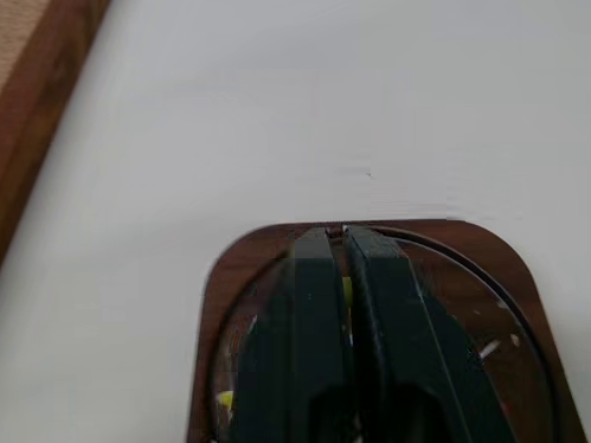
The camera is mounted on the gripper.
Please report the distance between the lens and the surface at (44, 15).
About 8.0 inches.
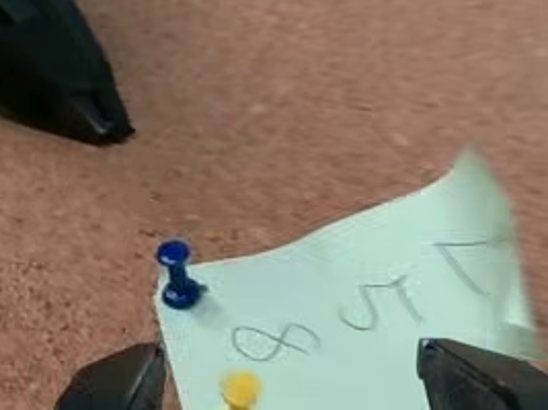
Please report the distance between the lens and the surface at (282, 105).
About 8.4 inches.
